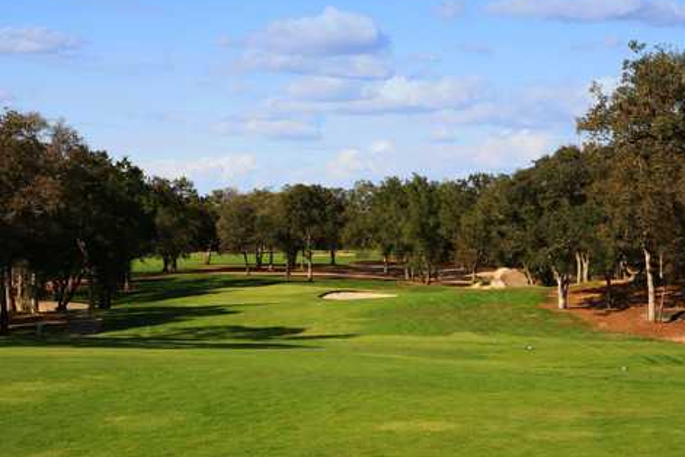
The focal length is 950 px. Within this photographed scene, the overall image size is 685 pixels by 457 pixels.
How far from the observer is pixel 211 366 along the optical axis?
30436 mm

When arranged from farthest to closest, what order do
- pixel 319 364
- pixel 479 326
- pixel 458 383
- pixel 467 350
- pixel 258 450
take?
1. pixel 479 326
2. pixel 467 350
3. pixel 319 364
4. pixel 458 383
5. pixel 258 450

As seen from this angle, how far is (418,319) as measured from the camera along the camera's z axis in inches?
2561

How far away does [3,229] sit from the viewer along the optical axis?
55546 mm

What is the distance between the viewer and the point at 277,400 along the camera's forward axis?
23.1m

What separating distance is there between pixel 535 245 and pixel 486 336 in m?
12.5

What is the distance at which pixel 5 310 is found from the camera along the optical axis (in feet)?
203

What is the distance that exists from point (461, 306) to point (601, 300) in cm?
1071

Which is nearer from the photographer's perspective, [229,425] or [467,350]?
[229,425]

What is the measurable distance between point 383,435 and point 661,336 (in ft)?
132

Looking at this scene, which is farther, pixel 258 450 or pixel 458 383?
pixel 458 383

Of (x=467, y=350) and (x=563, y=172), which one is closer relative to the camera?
(x=467, y=350)

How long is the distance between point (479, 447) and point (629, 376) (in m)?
14.6

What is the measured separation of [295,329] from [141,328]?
36.5 ft

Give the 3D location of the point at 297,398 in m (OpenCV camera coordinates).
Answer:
(-1.12, 4.21, 23.57)

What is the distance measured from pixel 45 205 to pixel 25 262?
814 inches

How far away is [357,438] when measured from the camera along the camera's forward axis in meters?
19.1

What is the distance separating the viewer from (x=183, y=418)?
2077 centimetres

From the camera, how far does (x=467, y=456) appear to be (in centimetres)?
1746

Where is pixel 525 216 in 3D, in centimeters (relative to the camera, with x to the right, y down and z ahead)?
(1321, -89, 6918)

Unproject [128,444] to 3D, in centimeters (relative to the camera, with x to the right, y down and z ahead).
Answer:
(-411, 416, 1813)

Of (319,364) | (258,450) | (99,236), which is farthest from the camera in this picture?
(99,236)

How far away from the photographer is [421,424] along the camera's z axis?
2058 cm
